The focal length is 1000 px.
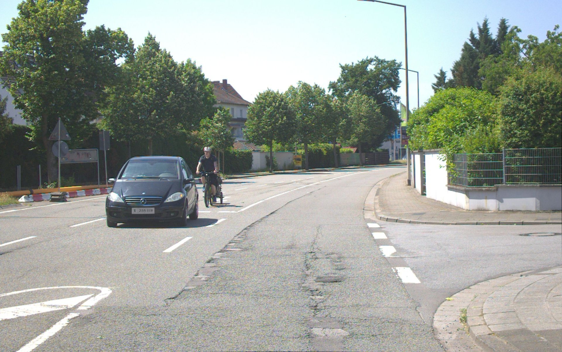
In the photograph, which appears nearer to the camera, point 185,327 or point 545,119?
point 185,327

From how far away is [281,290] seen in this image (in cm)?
1163

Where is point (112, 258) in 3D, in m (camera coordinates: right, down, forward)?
(-2.54, 1.30, 15.29)

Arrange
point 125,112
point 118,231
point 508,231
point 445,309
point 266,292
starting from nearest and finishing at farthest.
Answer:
point 445,309 < point 266,292 < point 508,231 < point 118,231 < point 125,112

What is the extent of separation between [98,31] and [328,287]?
147ft

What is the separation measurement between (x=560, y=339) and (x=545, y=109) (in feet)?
54.1

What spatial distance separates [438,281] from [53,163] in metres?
47.9

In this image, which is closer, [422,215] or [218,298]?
[218,298]

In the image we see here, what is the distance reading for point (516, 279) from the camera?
12478 millimetres

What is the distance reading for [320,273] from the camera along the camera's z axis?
13.1 meters

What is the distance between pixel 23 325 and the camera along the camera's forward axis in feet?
30.4

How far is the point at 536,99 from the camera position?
78.9 feet

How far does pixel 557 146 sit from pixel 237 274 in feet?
42.7

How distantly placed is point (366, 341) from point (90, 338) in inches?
94.0

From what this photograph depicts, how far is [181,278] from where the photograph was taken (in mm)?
12754

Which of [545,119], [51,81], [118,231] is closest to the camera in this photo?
[118,231]

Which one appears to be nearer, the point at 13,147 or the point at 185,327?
the point at 185,327

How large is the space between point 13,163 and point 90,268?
136ft

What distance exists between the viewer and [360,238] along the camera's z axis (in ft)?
60.8

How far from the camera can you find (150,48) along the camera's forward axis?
63.6 meters

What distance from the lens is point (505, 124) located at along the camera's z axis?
27855 millimetres

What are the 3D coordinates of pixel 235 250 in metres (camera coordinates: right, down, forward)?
(-0.72, 1.28, 16.56)

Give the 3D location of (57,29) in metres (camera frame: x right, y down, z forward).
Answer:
(-10.79, -6.90, 48.86)
